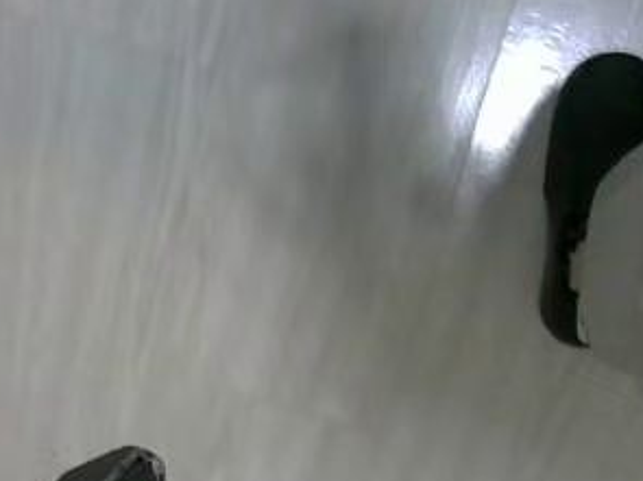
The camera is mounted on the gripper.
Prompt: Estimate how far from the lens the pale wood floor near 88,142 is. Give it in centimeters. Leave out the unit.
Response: 60.6

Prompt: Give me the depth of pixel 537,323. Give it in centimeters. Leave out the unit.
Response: 59.8

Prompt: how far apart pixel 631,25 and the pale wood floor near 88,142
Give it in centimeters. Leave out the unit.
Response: 35.4

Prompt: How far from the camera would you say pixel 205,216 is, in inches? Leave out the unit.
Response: 23.9

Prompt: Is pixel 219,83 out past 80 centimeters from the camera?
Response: No.

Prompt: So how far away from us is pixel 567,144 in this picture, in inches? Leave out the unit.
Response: 22.0

